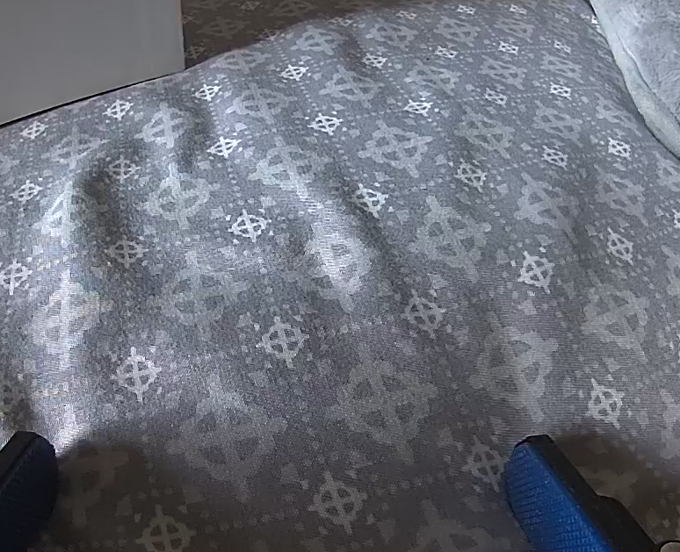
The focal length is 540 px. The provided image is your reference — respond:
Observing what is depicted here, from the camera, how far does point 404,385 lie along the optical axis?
0.130m

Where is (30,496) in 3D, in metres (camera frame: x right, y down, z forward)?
(-0.063, 0.046, 0.091)

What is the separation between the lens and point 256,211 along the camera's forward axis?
6.30 inches

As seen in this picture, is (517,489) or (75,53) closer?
(517,489)

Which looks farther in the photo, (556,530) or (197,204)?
(197,204)

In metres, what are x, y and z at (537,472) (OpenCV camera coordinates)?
(0.042, 0.041, 0.102)

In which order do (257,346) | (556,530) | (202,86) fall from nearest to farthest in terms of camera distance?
1. (556,530)
2. (257,346)
3. (202,86)

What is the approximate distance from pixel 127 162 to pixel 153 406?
0.296 ft

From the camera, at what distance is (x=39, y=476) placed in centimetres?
9.6

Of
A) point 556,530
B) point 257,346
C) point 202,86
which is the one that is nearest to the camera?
point 556,530

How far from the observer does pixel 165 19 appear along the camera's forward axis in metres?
0.186

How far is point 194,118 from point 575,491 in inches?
6.68

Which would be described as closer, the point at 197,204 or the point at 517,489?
the point at 517,489

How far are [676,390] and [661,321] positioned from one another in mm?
24

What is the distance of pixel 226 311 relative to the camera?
0.453 feet

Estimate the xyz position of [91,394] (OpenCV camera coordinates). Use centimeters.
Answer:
(-6.0, 3.0, 12.0)

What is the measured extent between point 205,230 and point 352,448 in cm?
7.7

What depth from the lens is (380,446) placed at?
0.396 ft

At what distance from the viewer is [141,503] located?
0.349 feet

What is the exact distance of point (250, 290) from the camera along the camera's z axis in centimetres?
14.2

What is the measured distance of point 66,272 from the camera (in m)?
0.138

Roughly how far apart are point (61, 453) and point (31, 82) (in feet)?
0.475

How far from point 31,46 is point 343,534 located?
0.192m
